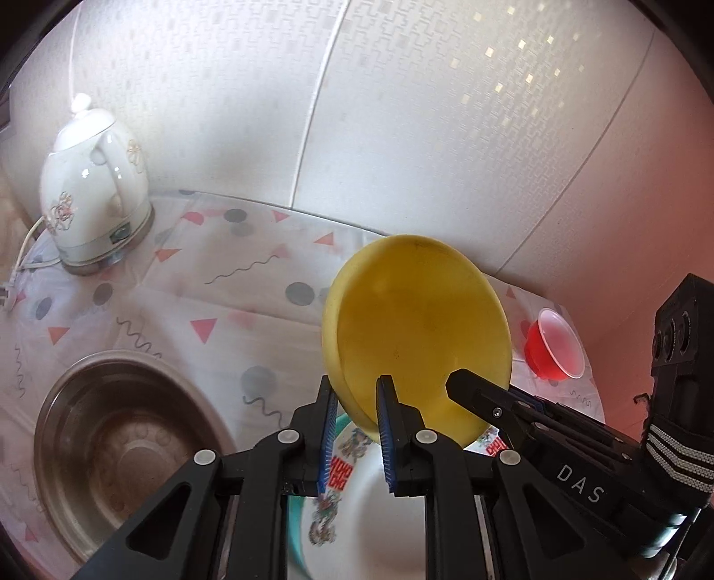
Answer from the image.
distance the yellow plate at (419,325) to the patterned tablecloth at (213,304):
0.193 metres
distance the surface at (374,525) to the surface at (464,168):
0.409 metres
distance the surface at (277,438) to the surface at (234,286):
0.221 metres
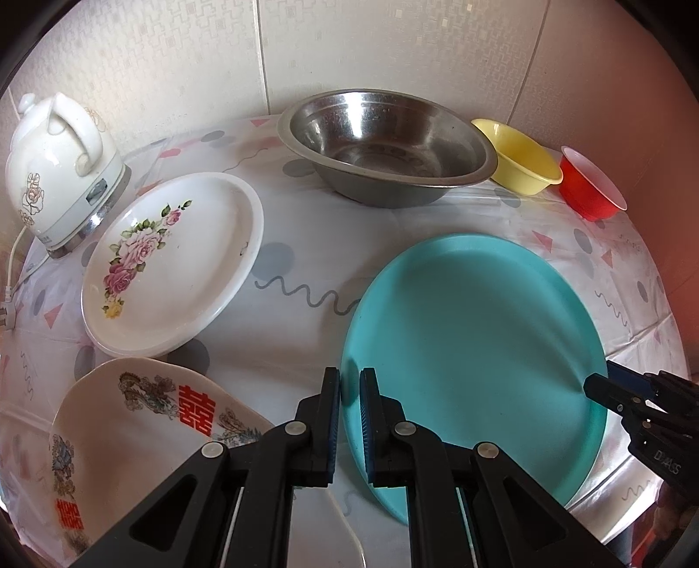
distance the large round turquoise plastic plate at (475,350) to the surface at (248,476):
0.137 metres
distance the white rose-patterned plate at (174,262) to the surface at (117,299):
0.058 metres
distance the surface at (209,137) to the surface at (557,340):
0.406 metres
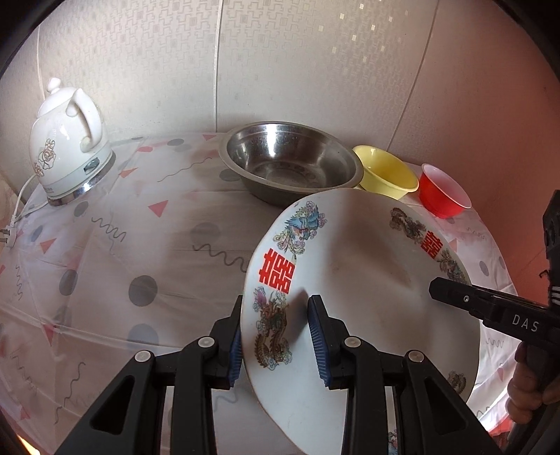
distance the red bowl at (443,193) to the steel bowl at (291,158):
0.246 metres
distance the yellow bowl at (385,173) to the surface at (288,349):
0.341 metres
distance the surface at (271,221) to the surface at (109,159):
0.304 metres
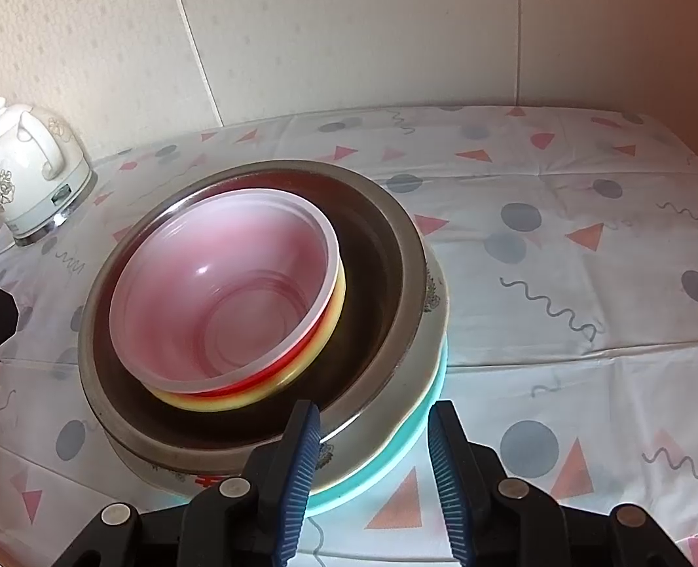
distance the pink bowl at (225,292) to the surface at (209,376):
0.054 metres
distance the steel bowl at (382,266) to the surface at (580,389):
0.128 metres
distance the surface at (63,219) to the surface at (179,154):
0.178 metres
